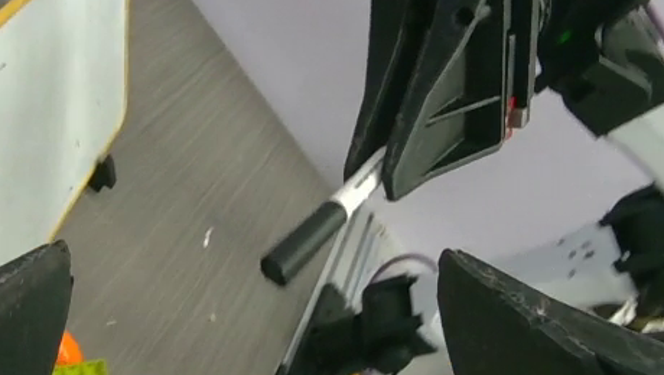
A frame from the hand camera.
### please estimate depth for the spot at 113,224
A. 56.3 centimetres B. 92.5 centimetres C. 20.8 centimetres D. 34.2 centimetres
A

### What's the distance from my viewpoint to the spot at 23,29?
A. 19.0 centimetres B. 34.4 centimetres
B

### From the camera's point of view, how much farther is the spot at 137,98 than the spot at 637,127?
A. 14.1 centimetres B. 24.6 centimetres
B

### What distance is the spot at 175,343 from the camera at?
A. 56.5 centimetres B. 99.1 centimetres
A

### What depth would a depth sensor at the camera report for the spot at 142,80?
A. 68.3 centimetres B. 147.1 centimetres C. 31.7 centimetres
A

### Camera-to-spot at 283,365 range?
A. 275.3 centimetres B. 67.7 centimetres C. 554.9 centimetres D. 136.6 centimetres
B

